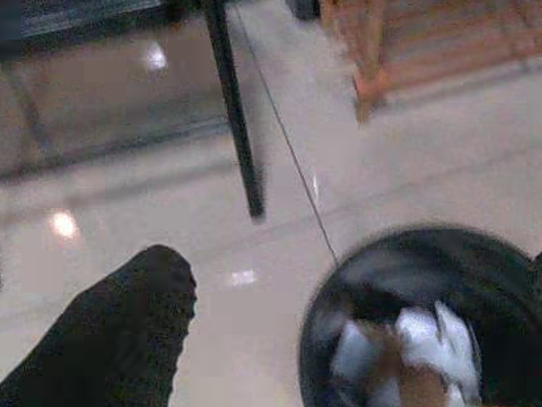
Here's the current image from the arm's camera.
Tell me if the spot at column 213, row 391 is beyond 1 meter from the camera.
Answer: No.
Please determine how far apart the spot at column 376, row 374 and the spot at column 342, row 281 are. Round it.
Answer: ~0.14 meters
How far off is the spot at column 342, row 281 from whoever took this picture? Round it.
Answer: I'd estimate 0.50 meters.
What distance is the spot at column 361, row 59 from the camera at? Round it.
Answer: It's about 0.80 meters away.
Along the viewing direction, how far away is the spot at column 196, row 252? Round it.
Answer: It's 0.76 meters away.
